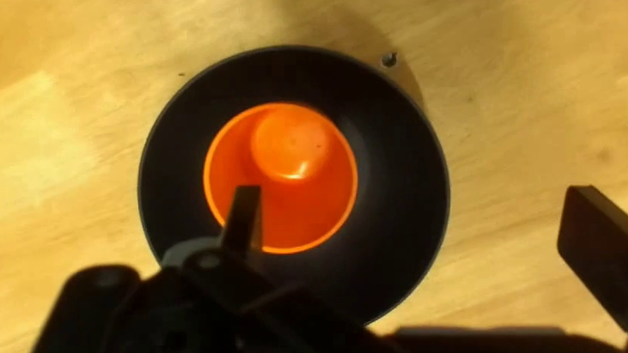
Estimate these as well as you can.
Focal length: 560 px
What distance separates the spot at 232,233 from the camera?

129 millimeters

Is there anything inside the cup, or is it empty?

It looks empty

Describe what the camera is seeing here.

The camera looks down at a light wooden surface with a round black dish on it, and an orange cup sits inside the dish. Dark gripper parts show along the bottom and right edges, with one finger reaching over the near side of the cup.

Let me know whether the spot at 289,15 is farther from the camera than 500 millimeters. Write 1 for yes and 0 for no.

0

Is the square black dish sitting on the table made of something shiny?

The black dish is round, not square, and it looks mostly matte.

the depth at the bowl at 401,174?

339 millimeters

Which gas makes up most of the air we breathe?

Nitrogen

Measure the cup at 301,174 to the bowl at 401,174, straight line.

64 millimeters

